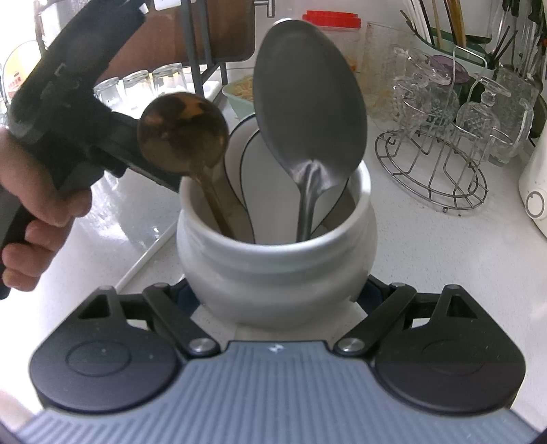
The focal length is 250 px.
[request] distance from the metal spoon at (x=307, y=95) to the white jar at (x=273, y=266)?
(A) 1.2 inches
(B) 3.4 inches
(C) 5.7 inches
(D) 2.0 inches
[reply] D
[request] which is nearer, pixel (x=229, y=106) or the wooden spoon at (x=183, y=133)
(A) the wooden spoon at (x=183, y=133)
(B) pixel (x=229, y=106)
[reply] A
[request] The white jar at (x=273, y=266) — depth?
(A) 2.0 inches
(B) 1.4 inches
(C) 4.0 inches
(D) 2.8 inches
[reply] D
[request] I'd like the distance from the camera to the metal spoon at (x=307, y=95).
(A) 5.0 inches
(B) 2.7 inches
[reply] B
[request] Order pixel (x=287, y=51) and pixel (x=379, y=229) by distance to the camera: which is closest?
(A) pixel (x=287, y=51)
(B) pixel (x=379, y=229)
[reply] A
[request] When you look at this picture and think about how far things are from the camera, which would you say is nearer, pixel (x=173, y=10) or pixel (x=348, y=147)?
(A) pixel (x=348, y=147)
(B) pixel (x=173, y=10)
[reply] A
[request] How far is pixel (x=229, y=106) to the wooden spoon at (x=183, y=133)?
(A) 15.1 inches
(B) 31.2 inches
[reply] A
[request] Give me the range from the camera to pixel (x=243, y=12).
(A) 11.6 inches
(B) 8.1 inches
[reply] A
